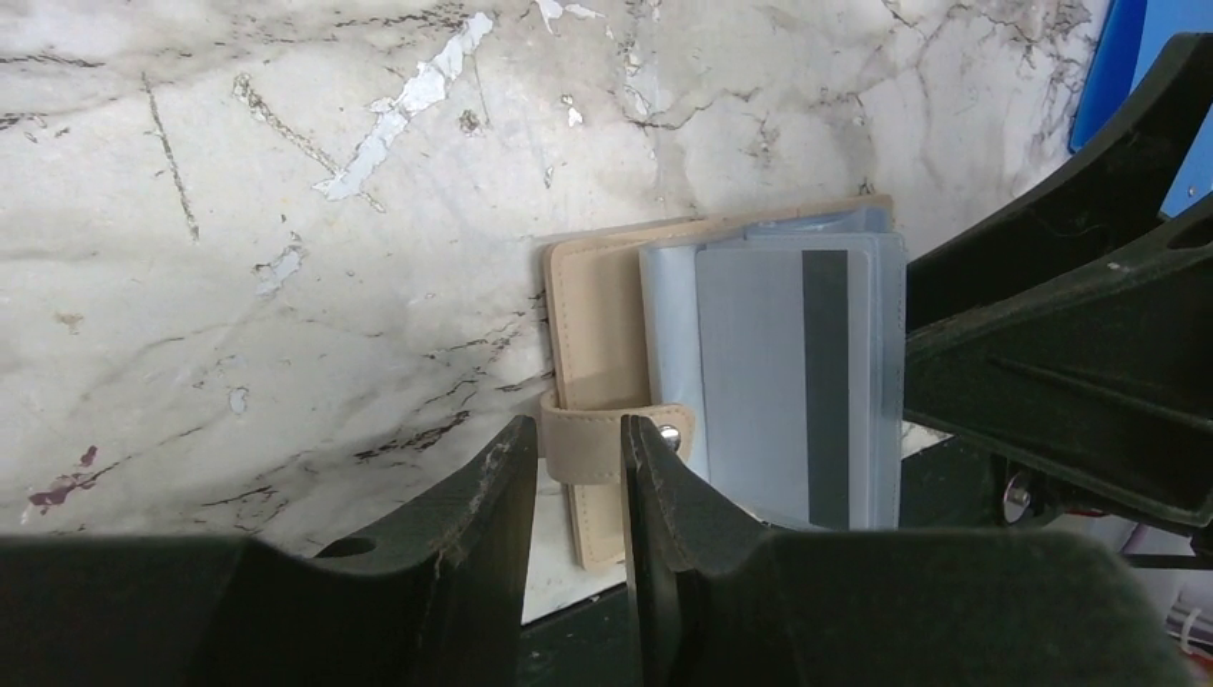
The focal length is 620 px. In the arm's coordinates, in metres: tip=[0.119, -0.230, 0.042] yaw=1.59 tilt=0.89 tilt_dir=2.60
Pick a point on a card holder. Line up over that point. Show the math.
Card holder: at (591, 265)
Spot straight below the gripper: (522, 402)
Gap right in the image ≈ 0.021 m
Gap up in the image ≈ 0.039 m
Image right, in the arm's axes = (cos(yaw), sin(yaw)) = (cos(1.59), sin(1.59)) = (-0.019, 1.000)
Image up, in the arm's axes = (-sin(yaw), cos(yaw)) = (-1.000, -0.019)
Move = gap right * image right + gap up * image up = 0.021 * (-0.019, 1.000) + 0.039 * (-1.000, -0.019) = (-0.039, 0.020) m
Target = tip + move = (0.119, -0.230) + (-0.039, 0.020) = (0.080, -0.210) m
Distance to move = sqrt((-0.039)^2 + 0.020^2) = 0.044 m
Lined up before the move (within 0.02 m)? 0.044 >= 0.02, so no
